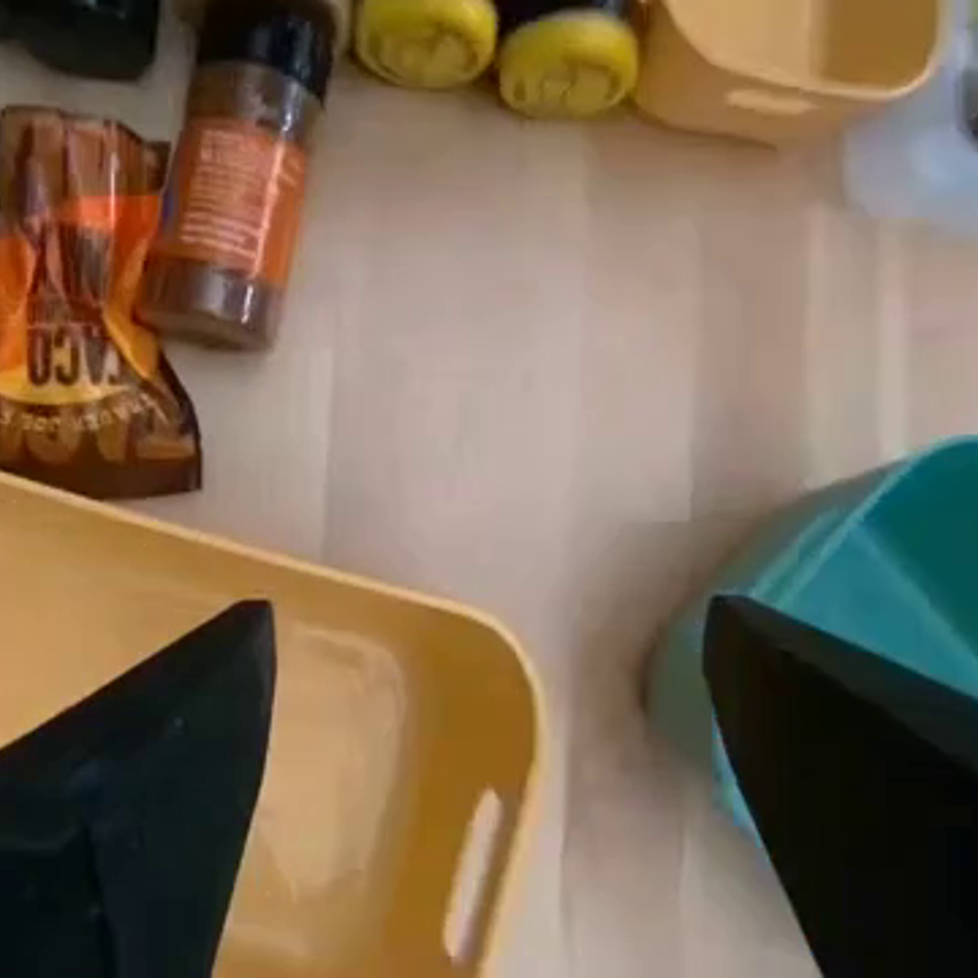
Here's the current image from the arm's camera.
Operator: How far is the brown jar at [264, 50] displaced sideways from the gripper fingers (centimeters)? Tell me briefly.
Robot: 5.7 cm to the left or so.
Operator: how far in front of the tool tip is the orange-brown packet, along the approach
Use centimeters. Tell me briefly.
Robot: 17.7 cm.
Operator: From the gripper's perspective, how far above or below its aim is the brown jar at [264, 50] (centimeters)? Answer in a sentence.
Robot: You need 8.9 cm up.
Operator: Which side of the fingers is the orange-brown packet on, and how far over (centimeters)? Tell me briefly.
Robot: For the orange-brown packet: 11.7 cm to the left.
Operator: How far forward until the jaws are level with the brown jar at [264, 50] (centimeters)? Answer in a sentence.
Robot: It's 21.5 cm.
